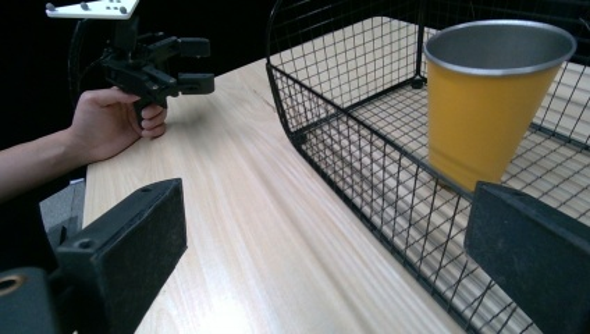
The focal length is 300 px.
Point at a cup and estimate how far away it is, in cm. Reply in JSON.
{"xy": [487, 105], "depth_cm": 18.7}
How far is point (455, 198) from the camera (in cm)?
25.7
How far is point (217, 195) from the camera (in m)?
0.32
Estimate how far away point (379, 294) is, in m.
0.21
